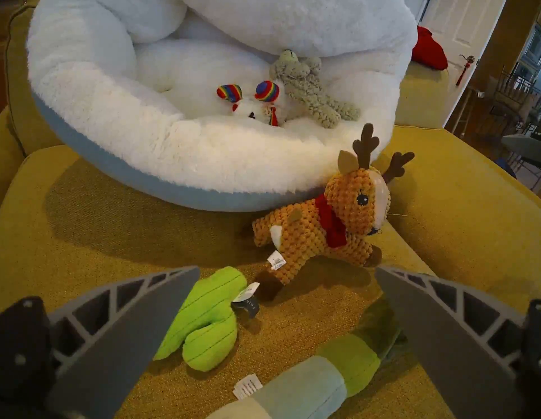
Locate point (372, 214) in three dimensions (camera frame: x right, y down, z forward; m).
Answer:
(0.097, 0.006, 0.255)

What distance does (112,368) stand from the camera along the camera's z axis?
69 millimetres

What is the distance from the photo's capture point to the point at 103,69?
10.31 inches

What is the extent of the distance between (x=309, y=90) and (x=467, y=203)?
0.412 metres

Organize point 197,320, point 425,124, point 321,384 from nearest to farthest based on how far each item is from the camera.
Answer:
point 321,384, point 197,320, point 425,124

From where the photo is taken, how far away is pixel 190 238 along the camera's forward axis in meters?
0.313

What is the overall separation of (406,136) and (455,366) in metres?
0.762

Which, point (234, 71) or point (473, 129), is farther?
point (473, 129)

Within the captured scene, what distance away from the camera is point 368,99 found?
1.249 feet

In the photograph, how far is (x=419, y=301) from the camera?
80mm

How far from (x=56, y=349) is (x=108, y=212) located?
30.0 centimetres

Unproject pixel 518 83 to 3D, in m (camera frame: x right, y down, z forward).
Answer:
(2.800, -1.416, 2.441)

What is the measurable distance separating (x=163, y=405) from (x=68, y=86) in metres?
0.286

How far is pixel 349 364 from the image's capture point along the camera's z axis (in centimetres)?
19.3

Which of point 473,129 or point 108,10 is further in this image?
point 473,129

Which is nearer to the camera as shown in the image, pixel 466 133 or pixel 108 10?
pixel 108 10

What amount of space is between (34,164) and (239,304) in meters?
0.396

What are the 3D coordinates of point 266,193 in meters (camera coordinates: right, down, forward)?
(-0.004, -0.016, 0.283)

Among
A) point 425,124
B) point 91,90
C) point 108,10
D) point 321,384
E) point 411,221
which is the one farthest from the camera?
point 425,124

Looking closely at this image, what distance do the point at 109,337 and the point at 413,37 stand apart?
19.79 inches

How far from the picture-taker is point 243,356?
22.4cm

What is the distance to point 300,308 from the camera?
0.267 meters

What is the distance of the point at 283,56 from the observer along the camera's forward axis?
0.363 m
